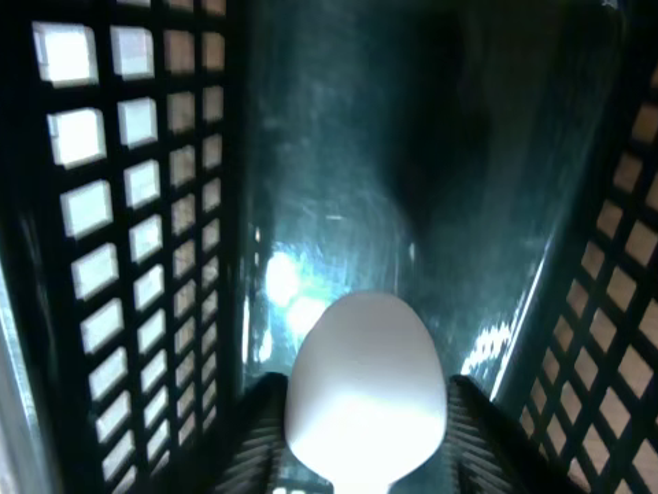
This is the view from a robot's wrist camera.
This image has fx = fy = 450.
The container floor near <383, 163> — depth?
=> Approx. 13.3 centimetres
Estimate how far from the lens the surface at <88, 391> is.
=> Approx. 8.9 centimetres
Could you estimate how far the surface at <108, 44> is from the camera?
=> Approx. 7.6 centimetres
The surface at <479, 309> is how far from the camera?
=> Approx. 14.6 centimetres
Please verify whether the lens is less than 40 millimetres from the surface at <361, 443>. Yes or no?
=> No
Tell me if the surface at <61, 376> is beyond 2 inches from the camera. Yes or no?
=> Yes
